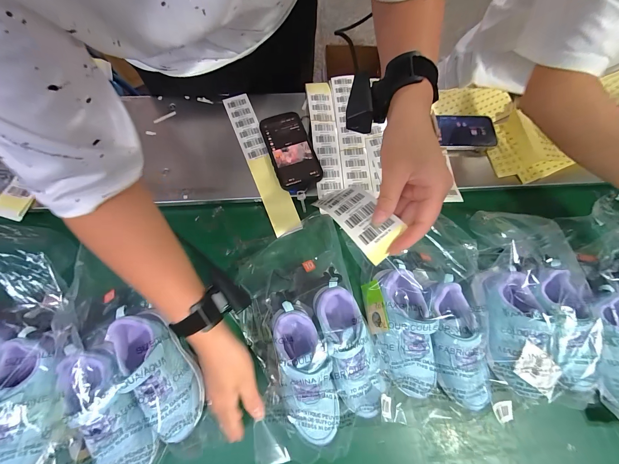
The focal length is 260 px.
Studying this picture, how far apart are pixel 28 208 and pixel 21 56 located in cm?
41.4

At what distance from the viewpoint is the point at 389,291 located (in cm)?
40.3

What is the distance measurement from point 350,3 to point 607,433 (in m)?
1.960

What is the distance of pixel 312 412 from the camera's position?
0.354 m

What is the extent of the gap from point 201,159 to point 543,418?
85.5 cm

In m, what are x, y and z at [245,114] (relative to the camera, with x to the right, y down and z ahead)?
(-0.129, -0.239, 0.531)

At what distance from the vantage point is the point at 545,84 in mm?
393

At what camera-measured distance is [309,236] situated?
0.478m

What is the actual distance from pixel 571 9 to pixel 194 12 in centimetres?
49.5

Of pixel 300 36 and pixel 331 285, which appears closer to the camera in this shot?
pixel 331 285

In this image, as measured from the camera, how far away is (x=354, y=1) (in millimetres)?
1488

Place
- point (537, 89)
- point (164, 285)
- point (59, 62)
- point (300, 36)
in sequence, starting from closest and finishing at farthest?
point (59, 62) → point (164, 285) → point (537, 89) → point (300, 36)

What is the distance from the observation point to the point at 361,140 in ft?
1.690

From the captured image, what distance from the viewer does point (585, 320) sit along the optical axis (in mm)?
383

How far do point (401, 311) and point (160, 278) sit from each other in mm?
324

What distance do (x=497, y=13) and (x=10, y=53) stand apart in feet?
2.344

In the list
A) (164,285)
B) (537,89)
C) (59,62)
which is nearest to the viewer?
(59,62)

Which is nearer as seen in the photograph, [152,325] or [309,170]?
[152,325]

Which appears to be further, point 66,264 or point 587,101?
point 66,264

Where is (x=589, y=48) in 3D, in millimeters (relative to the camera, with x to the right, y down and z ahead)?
(371, -244, 346)

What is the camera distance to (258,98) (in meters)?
0.571

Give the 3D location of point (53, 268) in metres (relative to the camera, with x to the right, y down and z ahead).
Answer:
(-0.369, 0.052, 0.376)

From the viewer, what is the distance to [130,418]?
354mm
